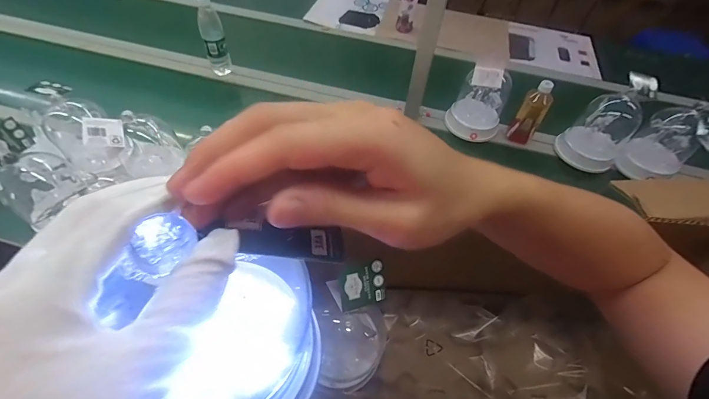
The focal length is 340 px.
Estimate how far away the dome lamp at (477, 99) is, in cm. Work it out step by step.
Edges: (489, 67), (465, 141)
Physical size ~ 21.0 cm
Size in the image = sqrt((489 - 465)**2 + (141 - 67)**2) = 78 px
Distance from the camera = focal length * physical size / size in the image = 340 * 21.0 / 78 = 91.5 cm
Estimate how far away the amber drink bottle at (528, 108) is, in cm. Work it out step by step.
Edges: (549, 80), (515, 143)
Physical size ~ 19.0 cm
Size in the image = sqrt((549 - 515)**2 + (143 - 80)**2) = 72 px
Distance from the camera = focal length * physical size / size in the image = 340 * 19.0 / 72 = 89.7 cm
